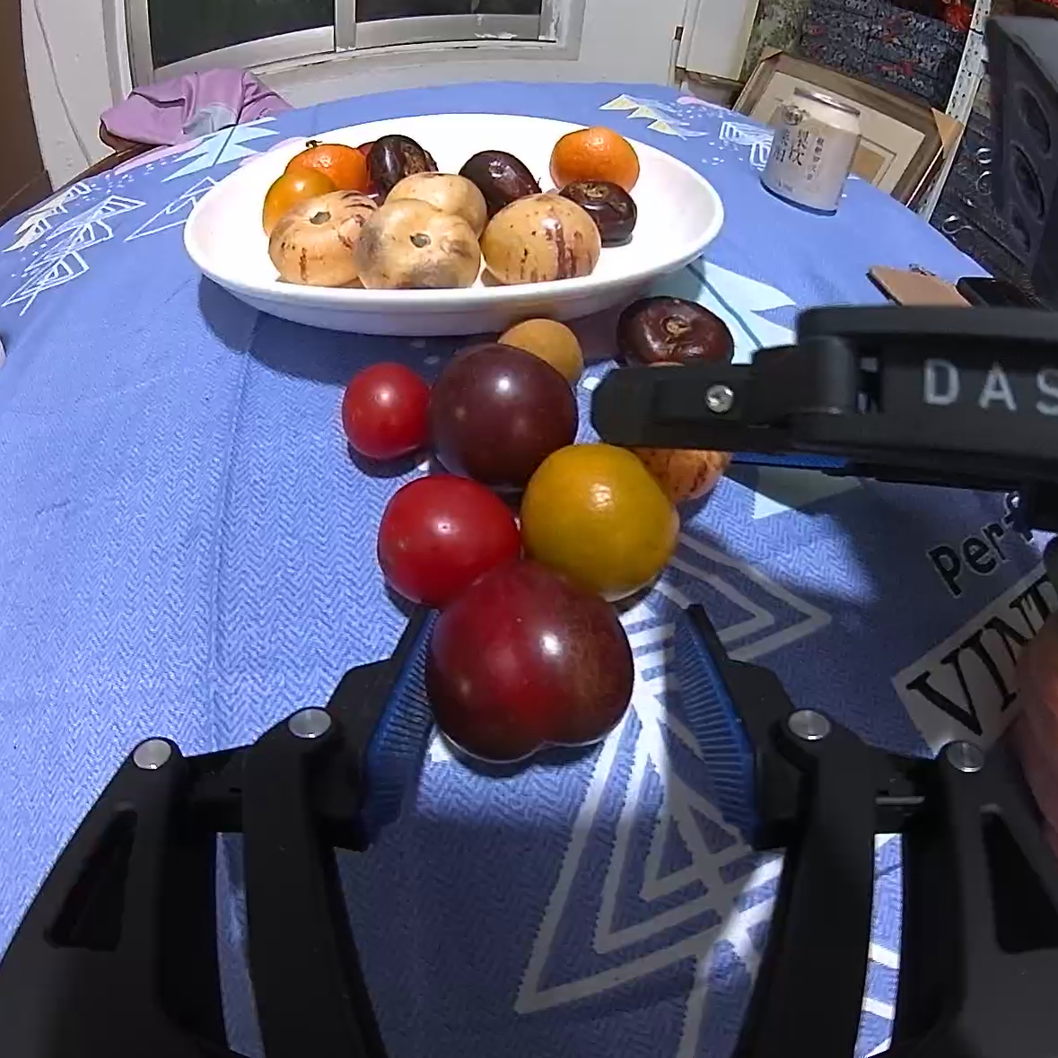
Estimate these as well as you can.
Where should a highlight box go to cover the blue cloth at (x=135, y=545), left or right?
Answer: Left.
If the camera pans steadily, which direction, left or right, keeps the blue cloth at (x=135, y=545) in view the longest?
Answer: Left.
